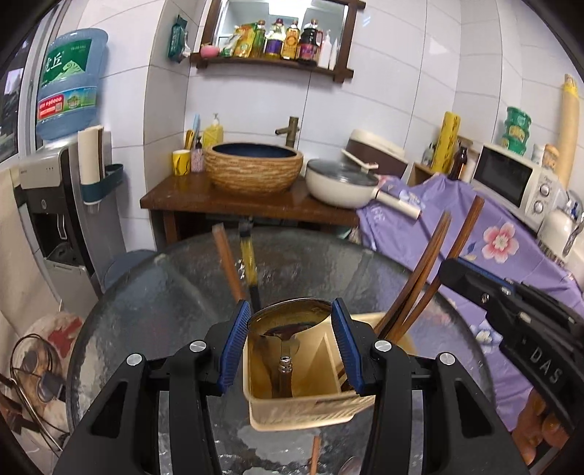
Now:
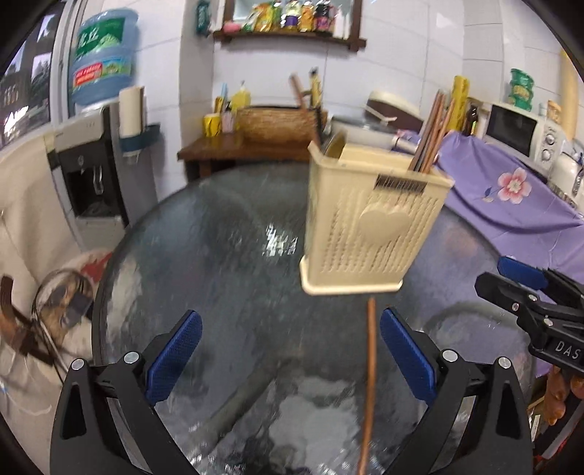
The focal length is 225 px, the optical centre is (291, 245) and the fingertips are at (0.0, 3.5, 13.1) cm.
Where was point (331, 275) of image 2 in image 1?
[276, 423]
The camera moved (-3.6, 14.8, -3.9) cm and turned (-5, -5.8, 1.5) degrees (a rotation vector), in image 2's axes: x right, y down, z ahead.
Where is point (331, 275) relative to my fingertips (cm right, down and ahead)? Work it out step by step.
Match in image 1: (276, 423)
Lens distortion: too large to triangulate
Estimated depth ≈ 24.7 cm
Right of the camera = (x − centre x) × depth ÷ focal length = (331 − 291) × 24.7 ÷ 225 = 4.4 cm
Down from the camera = (y − centre y) × depth ÷ focal length = (275 − 245) × 24.7 ÷ 225 = 3.3 cm
From the fingertips = (right, down, depth) − fingertips = (4.4, 3.3, 24.7) − (0.0, 3.5, 13.1) = (4.4, -0.2, 11.6) cm
Between the fingers? no
